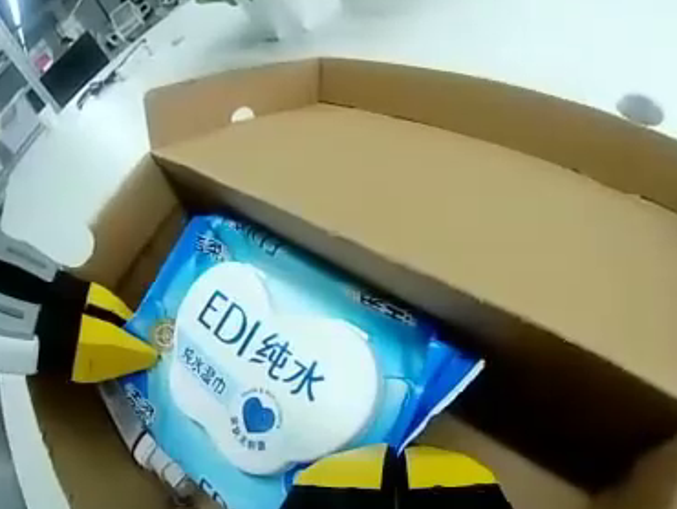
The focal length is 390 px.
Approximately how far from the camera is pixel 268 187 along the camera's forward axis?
0.515 feet

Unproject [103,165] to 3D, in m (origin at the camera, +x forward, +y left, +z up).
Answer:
(0.506, 0.366, 0.139)

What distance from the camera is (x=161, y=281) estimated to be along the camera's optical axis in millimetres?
197

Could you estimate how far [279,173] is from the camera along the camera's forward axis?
0.563 feet

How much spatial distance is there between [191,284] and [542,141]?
214 mm

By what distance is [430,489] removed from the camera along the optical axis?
3.06 inches

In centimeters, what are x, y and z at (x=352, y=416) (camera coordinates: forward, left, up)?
(12.7, -0.4, -5.7)

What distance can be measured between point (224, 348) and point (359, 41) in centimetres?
38.8

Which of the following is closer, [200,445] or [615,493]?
[615,493]

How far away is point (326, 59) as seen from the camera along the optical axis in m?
0.288

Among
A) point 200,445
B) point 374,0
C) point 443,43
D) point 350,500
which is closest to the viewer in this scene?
point 350,500

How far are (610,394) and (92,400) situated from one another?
26.9cm

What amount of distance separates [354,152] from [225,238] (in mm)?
79

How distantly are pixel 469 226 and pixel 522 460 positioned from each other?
0.340 feet

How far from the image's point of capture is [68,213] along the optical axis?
47.6cm

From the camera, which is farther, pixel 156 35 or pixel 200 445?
pixel 156 35

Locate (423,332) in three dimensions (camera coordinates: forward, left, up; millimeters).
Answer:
(130, -29, -27)

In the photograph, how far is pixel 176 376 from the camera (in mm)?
165

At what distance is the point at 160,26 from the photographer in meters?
1.160

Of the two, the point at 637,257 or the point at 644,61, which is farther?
the point at 644,61

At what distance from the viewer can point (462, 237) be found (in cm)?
12.0

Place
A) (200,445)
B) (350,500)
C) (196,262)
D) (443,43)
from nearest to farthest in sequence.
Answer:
1. (350,500)
2. (200,445)
3. (196,262)
4. (443,43)

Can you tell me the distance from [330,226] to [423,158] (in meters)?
0.085
